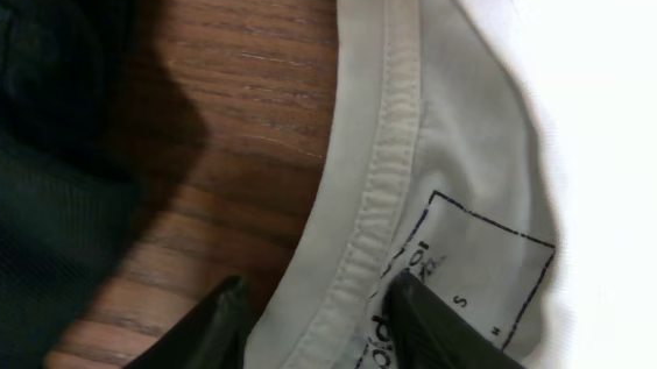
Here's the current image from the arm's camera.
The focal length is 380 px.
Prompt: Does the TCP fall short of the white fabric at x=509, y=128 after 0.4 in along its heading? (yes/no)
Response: Yes

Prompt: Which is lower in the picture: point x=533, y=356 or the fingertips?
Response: Point x=533, y=356

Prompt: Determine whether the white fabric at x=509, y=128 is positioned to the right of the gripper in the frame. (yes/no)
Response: Yes

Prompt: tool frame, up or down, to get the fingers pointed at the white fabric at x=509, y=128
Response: Up

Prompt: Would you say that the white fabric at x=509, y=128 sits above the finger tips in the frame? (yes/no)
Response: Yes

